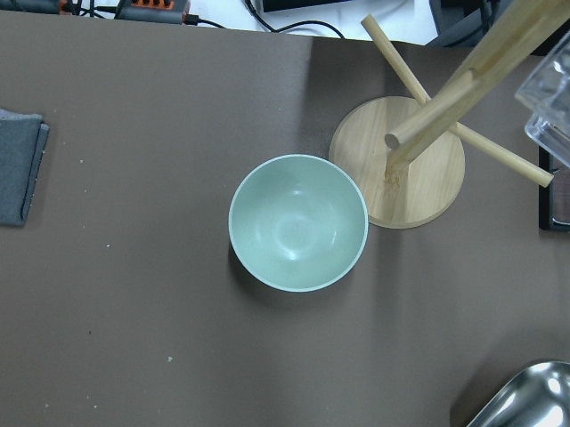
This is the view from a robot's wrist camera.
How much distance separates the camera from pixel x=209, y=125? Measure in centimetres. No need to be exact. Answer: Roughly 47cm from the viewpoint.
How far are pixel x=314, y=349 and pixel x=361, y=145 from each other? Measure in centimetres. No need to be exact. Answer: About 22cm.
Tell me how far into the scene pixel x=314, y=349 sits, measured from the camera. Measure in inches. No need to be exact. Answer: Somewhere near 17in.
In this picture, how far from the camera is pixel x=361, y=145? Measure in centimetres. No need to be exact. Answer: 45cm or so.
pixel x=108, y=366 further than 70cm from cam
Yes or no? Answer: no
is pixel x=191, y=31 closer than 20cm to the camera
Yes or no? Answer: no
